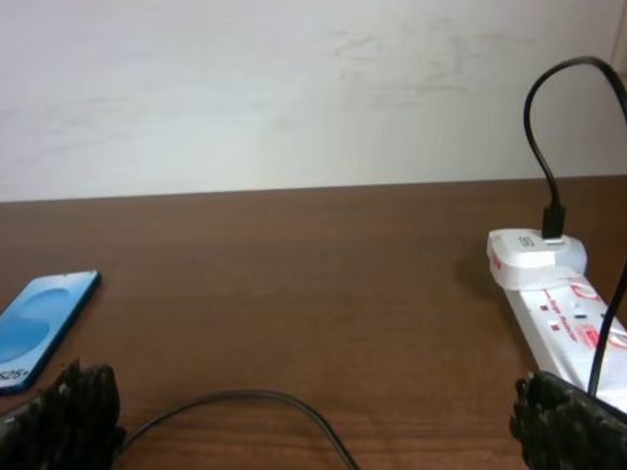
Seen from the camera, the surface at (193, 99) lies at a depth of 57.9 cm.
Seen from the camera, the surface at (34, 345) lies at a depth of 36.3 cm.
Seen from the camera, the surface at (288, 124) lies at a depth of 58.5 cm.
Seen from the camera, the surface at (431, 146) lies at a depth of 58.1 cm.
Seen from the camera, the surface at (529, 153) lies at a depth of 57.3 cm.
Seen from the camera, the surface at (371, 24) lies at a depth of 50.8 cm.
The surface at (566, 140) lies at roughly 55.3 cm from the camera.
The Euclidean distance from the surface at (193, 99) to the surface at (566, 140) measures 50.3 cm.
